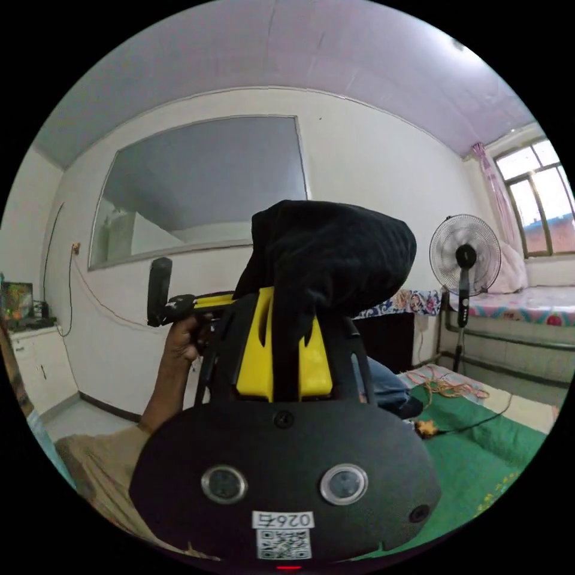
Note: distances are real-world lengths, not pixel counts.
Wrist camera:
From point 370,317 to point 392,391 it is 63.7cm.
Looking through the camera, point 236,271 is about 97.6cm away.
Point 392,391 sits 38.0cm from the camera.
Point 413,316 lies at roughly 101.2cm from the camera.
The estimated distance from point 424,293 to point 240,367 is 144.8cm.
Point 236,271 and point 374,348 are 99.4cm apart.
